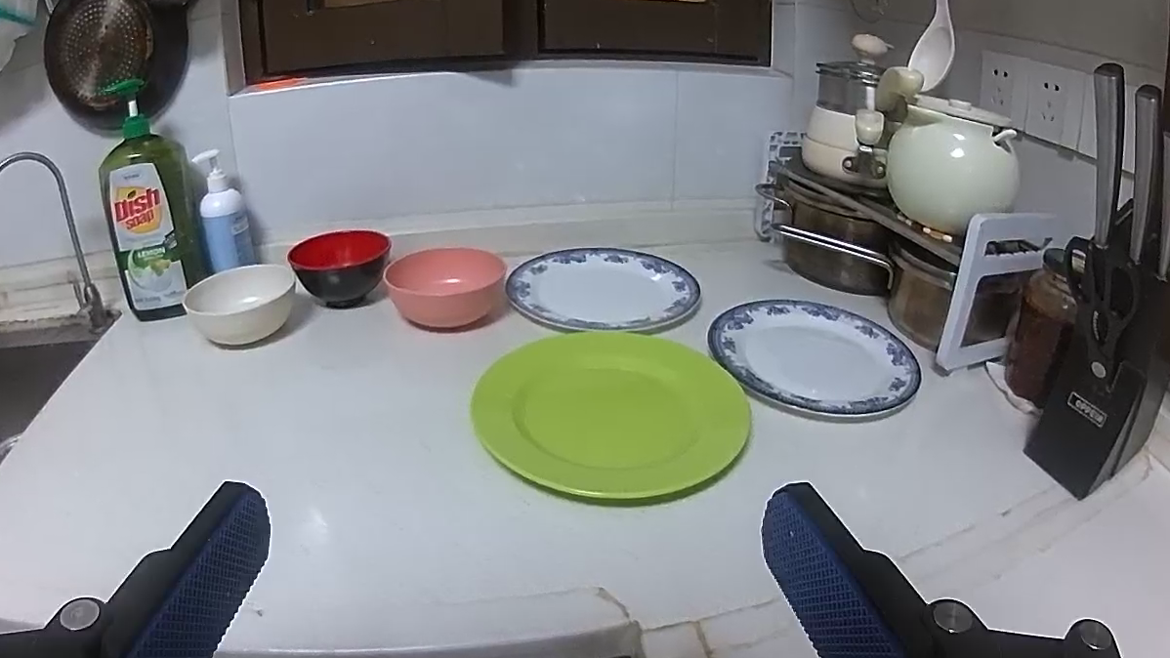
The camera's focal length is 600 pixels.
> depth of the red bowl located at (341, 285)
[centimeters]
It's about 62 centimeters away.
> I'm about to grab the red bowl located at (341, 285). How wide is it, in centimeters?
10 centimeters, roughly.
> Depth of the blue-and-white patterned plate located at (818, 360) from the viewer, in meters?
Approximately 0.52 meters.
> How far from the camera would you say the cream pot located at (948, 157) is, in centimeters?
Roughly 44 centimeters.
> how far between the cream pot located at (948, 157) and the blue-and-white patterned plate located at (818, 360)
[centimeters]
Somewhere around 24 centimeters.
